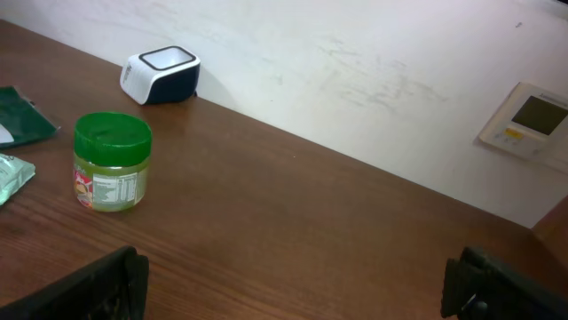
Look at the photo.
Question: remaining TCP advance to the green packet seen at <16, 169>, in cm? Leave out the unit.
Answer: 16.5

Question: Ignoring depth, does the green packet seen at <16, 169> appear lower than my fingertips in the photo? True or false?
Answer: false

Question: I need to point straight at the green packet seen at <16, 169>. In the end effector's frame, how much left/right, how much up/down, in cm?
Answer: left by 24.9 and down by 4.8

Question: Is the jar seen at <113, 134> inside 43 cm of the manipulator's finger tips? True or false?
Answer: true

